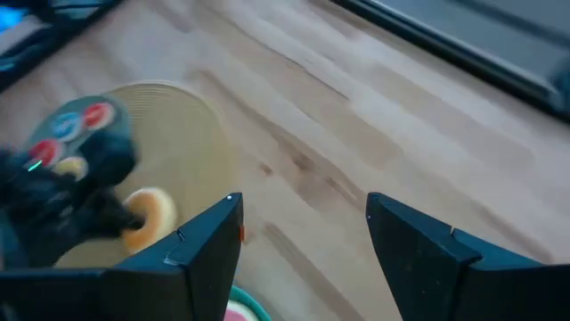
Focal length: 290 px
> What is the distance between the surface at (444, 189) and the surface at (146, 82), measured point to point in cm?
~47.3 centimeters
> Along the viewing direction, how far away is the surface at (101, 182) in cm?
28.1 centimeters.
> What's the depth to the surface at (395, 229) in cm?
That's 8.5 centimeters.
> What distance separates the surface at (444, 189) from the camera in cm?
The surface at (444, 189) sits about 32.4 centimeters away.
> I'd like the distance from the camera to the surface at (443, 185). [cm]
That's 32.7 centimeters.
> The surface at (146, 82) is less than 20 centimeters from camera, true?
No.
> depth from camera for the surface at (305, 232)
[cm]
Around 33.5 centimeters.
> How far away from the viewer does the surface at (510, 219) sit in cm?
29.8 centimeters, roughly.
